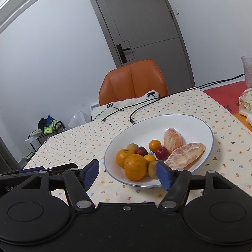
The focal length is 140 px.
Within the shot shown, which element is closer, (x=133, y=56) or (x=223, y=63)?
(x=223, y=63)

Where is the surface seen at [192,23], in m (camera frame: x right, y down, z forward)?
(0.628, -0.970, 1.012)

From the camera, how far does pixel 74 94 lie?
1768 millimetres

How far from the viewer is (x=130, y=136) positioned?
1.088 ft

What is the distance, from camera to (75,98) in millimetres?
1788

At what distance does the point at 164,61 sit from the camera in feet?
5.075

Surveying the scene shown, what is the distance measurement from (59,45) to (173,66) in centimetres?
143.0

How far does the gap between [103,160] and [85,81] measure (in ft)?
5.141

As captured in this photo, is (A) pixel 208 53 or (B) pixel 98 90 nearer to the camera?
(A) pixel 208 53

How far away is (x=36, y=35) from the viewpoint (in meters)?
1.390

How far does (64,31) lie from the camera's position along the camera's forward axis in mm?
1399

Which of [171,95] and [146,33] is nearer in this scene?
[171,95]

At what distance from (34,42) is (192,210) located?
221.1 centimetres

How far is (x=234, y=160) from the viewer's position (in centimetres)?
18.7

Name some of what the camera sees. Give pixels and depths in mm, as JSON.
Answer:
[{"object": "small yellow-green fruit", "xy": [133, 146], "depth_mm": 288}, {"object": "white plate", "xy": [190, 124], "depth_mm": 279}]

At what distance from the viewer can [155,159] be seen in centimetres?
23.4

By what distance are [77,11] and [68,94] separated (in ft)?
3.621

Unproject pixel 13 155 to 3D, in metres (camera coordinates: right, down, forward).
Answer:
(-2.146, 0.545, 2.114)
